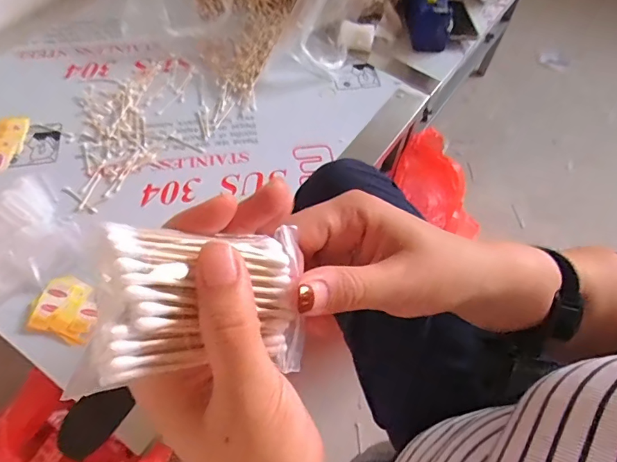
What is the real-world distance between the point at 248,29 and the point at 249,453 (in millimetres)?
926

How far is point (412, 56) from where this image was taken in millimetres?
959

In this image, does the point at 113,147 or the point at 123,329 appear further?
the point at 113,147

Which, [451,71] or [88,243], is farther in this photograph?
[451,71]

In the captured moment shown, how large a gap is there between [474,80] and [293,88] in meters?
1.077

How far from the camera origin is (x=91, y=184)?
74.6 cm

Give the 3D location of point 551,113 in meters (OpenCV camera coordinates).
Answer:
(0.850, -0.410, 1.497)

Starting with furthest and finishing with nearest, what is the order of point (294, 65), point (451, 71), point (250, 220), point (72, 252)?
1. point (451, 71)
2. point (294, 65)
3. point (72, 252)
4. point (250, 220)

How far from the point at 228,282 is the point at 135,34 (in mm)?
904

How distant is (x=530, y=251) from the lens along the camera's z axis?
285mm

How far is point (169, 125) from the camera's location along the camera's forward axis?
81.2 cm

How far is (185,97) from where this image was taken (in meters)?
0.854

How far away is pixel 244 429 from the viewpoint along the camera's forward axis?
159 millimetres

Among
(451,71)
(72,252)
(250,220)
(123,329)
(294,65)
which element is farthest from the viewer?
(451,71)

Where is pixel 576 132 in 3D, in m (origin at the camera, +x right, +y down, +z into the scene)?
(0.986, -0.363, 1.573)

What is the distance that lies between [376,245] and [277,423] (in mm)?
96

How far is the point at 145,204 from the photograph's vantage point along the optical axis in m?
0.738

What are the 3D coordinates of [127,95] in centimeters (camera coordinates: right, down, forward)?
(-33.9, -25.5, 84.4)

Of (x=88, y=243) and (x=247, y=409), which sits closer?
(x=247, y=409)

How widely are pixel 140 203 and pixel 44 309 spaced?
0.206 metres

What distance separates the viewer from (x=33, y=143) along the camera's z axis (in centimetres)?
79.2

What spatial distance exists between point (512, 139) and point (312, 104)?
0.905 meters

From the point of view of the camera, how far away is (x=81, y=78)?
2.849 feet
